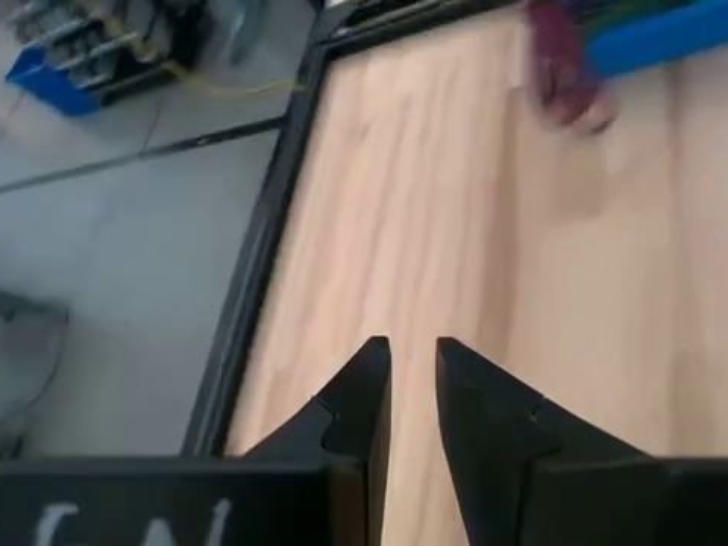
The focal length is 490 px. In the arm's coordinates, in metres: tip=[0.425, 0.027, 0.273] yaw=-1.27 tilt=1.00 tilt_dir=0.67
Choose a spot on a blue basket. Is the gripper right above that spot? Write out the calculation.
Blue basket: pixel (709, 23)
Going straight down, the gripper lands at: (600, 501)
Error right in the picture ≈ 0.157 m
Error up in the picture ≈ 0.309 m
Picture right, in the arm's axes = (cos(yaw), sin(yaw)) = (cos(-1.27), sin(-1.27)) = (0.296, -0.955)
Picture up, in the arm's axes = (-sin(yaw), cos(yaw)) = (0.955, 0.296)
Move = error right * picture right + error up * picture up = 0.157 * (0.296, -0.955) + 0.309 * (0.955, 0.296) = (0.342, -0.058) m
New position = tip + move = (0.425, 0.027) + (0.342, -0.058) = (0.767, -0.031) m
Distance to move = sqrt(0.342^2 + (-0.058)^2) = 0.347 m
Lined up (within 0.02 m)? 0.347 >= 0.02, so no
